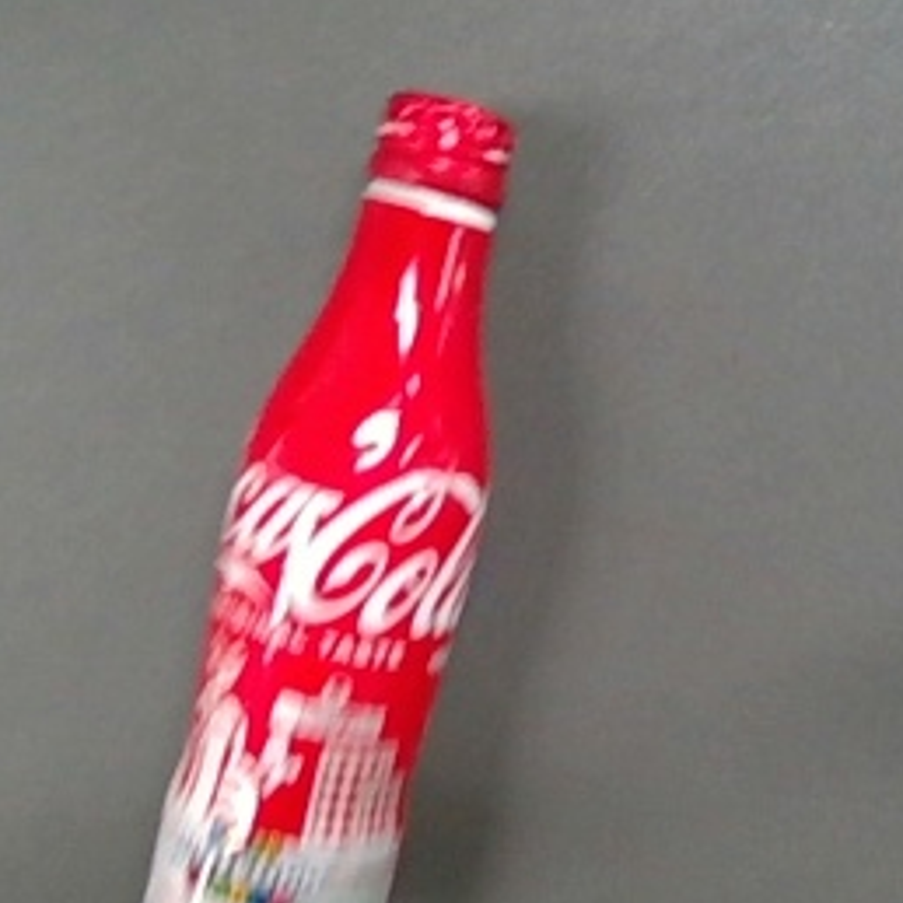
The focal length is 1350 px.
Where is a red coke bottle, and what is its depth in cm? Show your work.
Pixel: (351, 526)
Edge pixels: (225, 521), (466, 581)
Size in pixels = sqrt((466 - 225)^2 + (581 - 521)^2) = 248 px
True size: about 5.0 cm
Depth = focal length * true size / size in pixels = 1350 * 5.0 / 248 = 27.2 cm
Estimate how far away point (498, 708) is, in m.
0.315
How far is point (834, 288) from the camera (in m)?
0.299
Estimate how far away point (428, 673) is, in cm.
28.0
